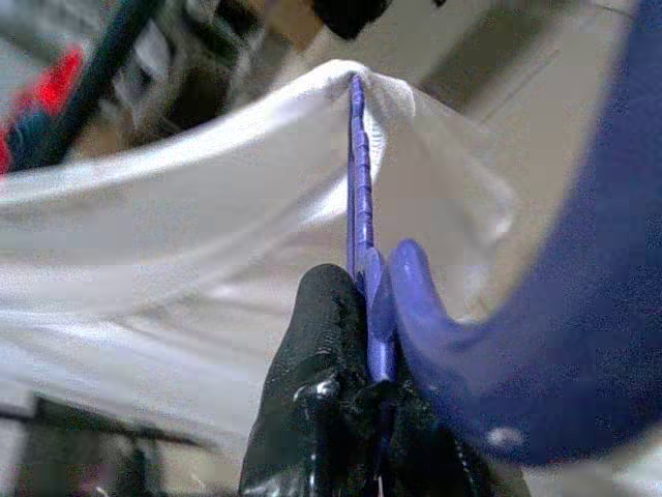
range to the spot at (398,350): 7 centimeters
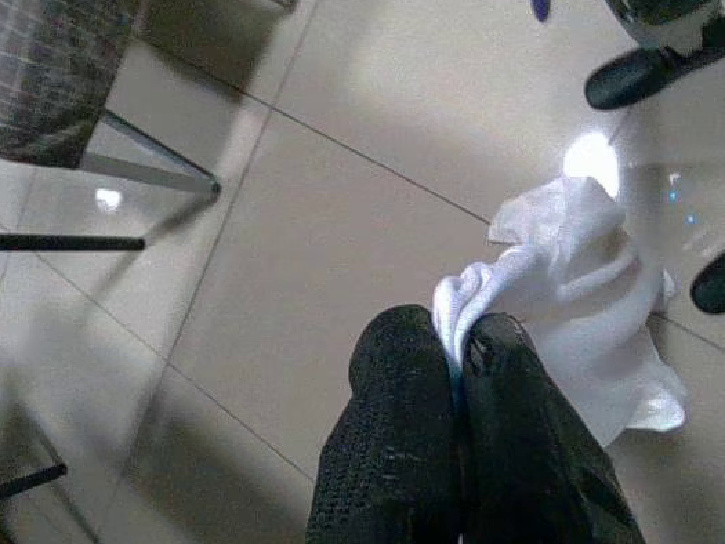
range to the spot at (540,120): 81 centimeters
